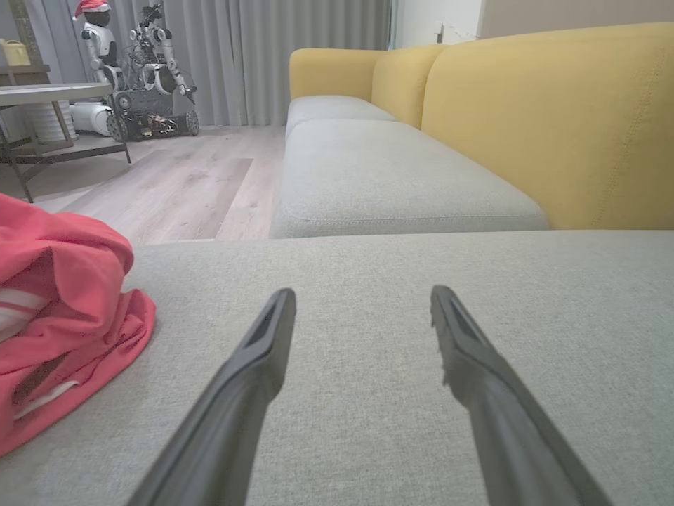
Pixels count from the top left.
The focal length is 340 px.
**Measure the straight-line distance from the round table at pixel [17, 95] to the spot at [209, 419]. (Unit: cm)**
205.3

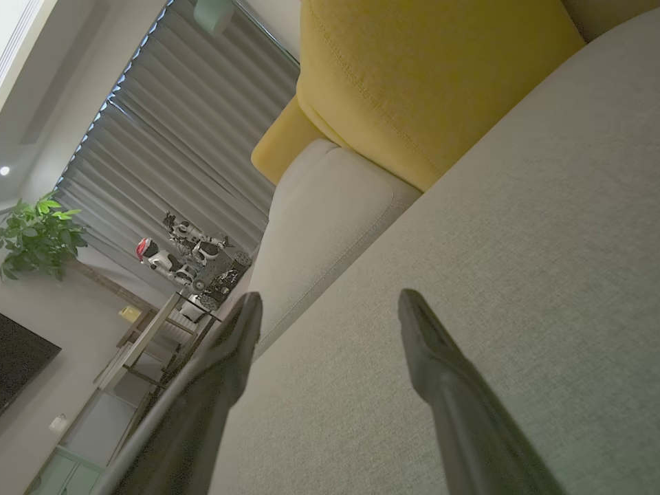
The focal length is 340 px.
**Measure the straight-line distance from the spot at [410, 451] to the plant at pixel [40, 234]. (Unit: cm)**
378.2

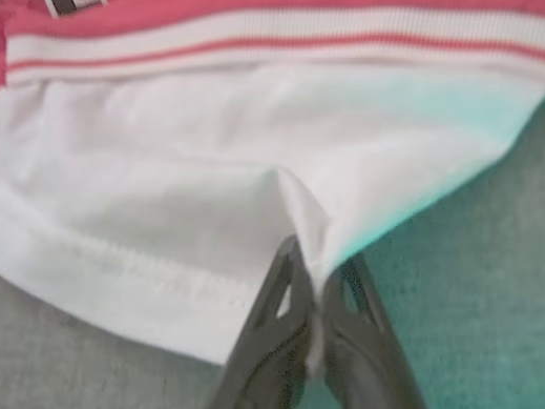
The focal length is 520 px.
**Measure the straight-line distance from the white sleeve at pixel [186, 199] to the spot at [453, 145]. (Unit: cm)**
5.8

